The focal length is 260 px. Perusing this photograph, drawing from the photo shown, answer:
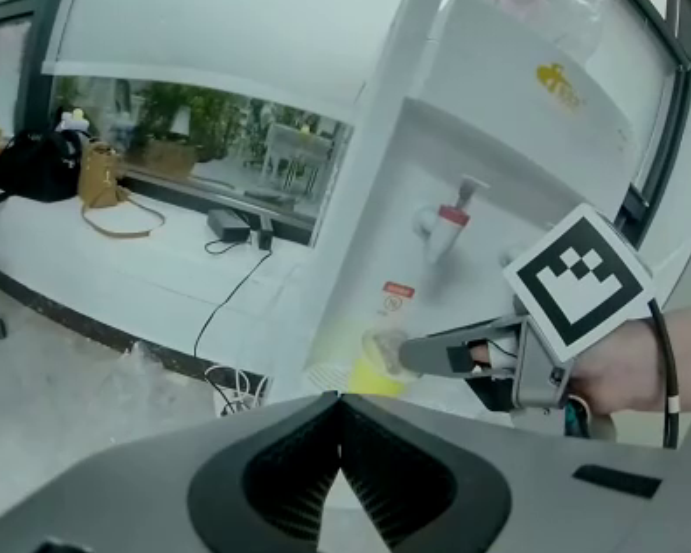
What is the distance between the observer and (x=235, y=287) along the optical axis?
0.558 m

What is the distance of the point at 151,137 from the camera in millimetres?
777

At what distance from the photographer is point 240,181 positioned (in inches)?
34.56

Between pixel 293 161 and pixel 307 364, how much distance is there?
2.514 feet

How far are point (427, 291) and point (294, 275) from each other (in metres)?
0.400

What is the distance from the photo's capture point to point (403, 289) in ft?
0.923

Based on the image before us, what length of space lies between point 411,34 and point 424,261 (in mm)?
203

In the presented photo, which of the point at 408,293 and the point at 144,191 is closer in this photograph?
the point at 408,293

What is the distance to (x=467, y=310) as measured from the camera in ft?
0.975

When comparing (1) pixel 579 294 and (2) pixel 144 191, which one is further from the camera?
(2) pixel 144 191

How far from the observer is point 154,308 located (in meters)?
0.569

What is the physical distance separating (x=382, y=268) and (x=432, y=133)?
0.136m

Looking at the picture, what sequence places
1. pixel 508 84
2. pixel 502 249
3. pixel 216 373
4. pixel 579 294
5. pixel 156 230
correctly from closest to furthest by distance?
pixel 579 294 < pixel 508 84 < pixel 502 249 < pixel 156 230 < pixel 216 373

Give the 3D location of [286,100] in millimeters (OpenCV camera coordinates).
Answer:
(-177, -533, 698)

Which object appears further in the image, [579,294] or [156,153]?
[156,153]

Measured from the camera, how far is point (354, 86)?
0.682 m

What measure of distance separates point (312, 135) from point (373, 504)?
919 millimetres

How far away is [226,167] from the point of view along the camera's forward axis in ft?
2.784

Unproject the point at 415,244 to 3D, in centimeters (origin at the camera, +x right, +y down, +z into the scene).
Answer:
(7.0, -3.2, 26.0)

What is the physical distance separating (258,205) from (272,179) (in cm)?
11.2

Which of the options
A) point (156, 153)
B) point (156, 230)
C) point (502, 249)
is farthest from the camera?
point (156, 153)

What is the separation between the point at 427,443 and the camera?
0.064m

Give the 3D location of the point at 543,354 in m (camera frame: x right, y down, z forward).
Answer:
(0.112, 0.044, 0.128)
